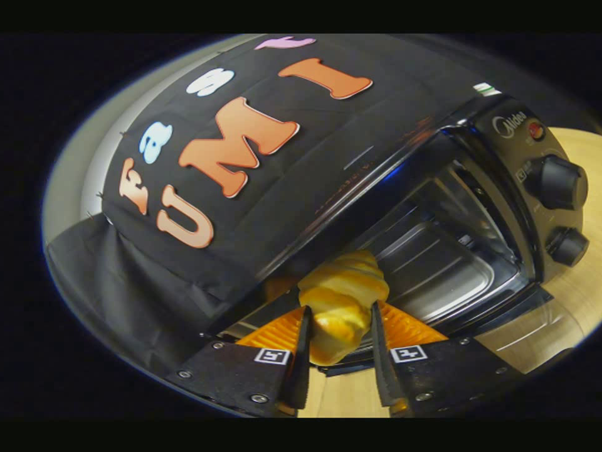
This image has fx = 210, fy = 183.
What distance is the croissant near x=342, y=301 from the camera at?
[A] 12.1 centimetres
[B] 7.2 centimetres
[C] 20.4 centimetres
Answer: A
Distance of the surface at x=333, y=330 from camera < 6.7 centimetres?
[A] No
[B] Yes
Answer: A
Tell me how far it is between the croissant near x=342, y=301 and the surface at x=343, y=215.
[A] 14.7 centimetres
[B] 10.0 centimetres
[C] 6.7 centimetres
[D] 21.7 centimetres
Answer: C
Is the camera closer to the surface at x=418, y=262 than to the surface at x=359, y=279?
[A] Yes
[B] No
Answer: B
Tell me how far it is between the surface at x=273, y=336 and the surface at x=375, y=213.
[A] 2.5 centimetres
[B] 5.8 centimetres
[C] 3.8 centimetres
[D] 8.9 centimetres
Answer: D
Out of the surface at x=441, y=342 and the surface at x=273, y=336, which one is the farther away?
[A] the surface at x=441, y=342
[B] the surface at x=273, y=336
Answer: B
